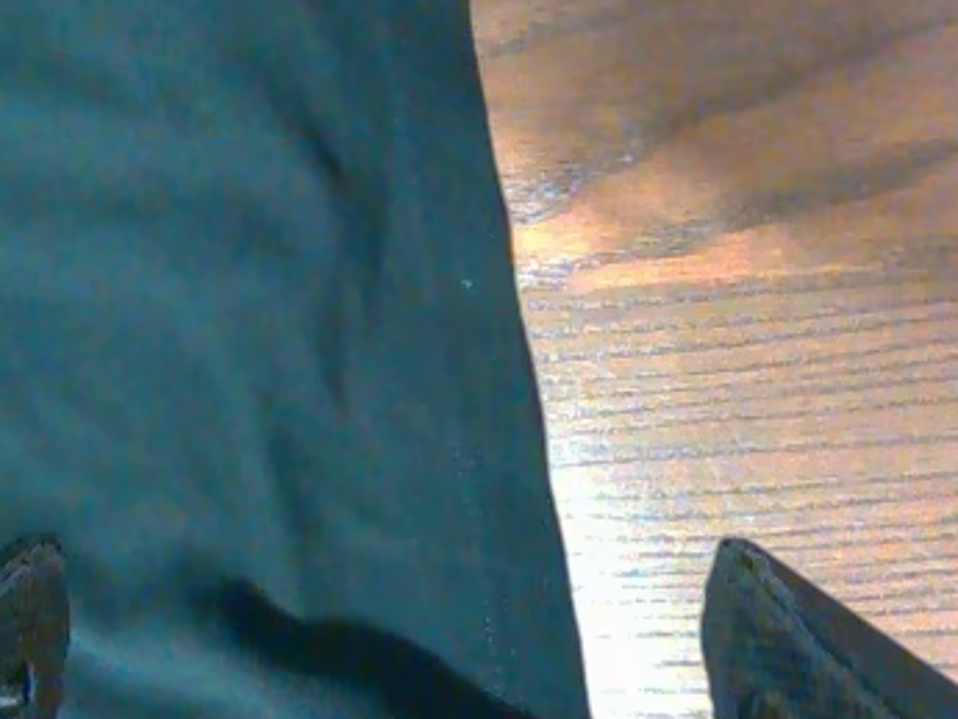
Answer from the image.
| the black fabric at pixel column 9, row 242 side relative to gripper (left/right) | left |
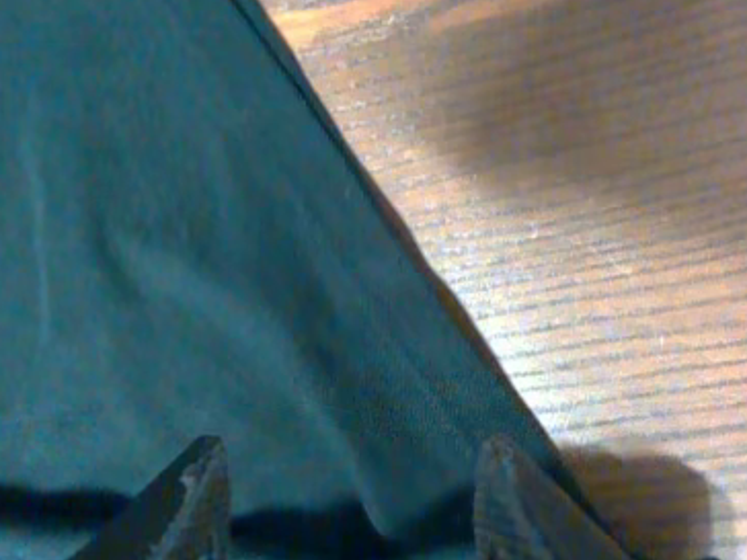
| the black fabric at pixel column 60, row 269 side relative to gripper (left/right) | left |
